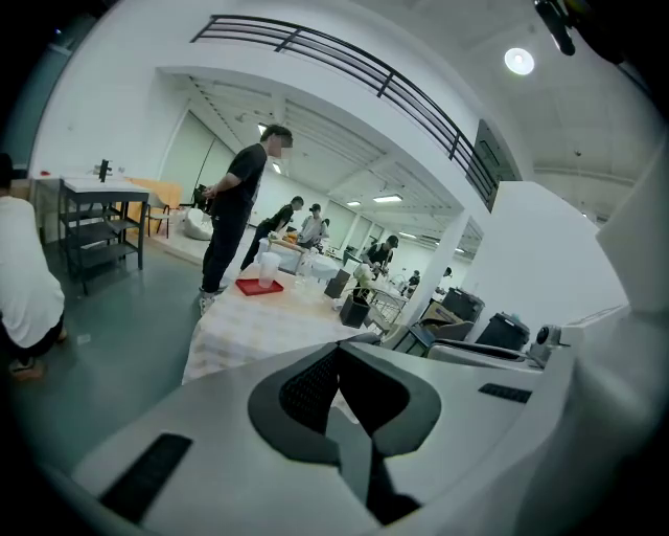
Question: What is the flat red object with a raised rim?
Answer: A red tray

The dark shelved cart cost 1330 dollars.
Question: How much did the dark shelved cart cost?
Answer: The dark shelved cart cost 1330 dollars.

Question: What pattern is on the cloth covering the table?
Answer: A pale checked pattern

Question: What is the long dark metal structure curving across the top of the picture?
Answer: A balcony railing

Question: Estimate the distance from the camera to the surface at 252,269. No need to be exact.
Answer: 0.8 metres

